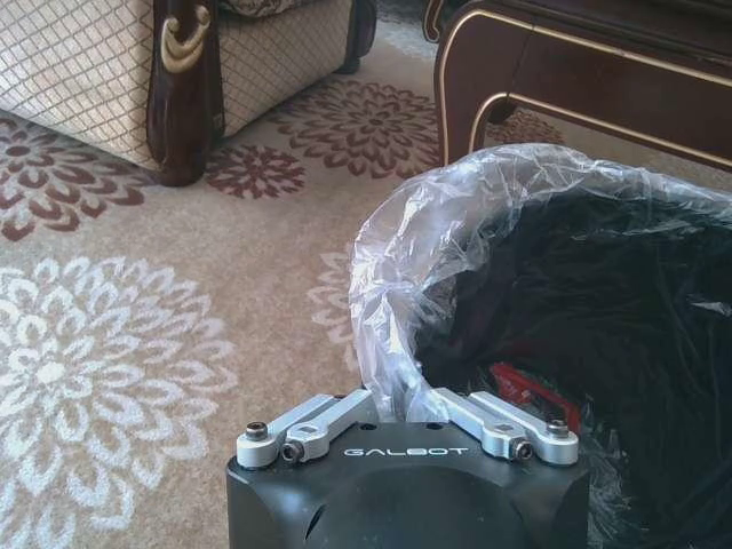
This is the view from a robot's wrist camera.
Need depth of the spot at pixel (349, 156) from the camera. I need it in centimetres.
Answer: 107.4 cm.
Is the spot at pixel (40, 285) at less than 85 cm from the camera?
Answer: Yes.
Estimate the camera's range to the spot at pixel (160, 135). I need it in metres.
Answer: 0.766 m.
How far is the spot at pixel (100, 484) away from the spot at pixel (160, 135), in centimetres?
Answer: 55.2 cm.
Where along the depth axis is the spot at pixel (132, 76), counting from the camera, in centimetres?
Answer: 70.5 cm.
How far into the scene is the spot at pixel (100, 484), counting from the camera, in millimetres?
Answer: 486 mm.
